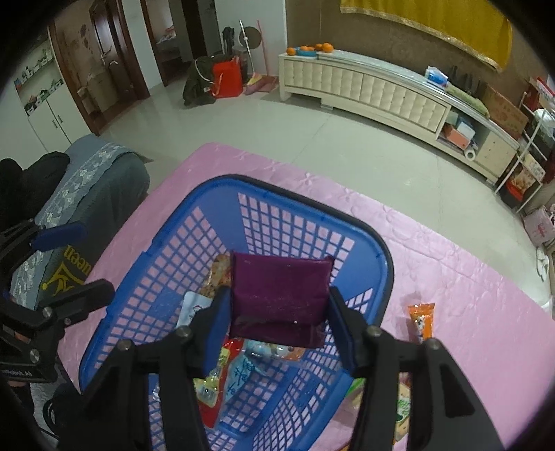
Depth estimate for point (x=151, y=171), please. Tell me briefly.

1065 millimetres.

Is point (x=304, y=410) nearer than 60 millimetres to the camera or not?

no

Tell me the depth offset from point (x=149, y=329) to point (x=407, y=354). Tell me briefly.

Approximately -105 millimetres.

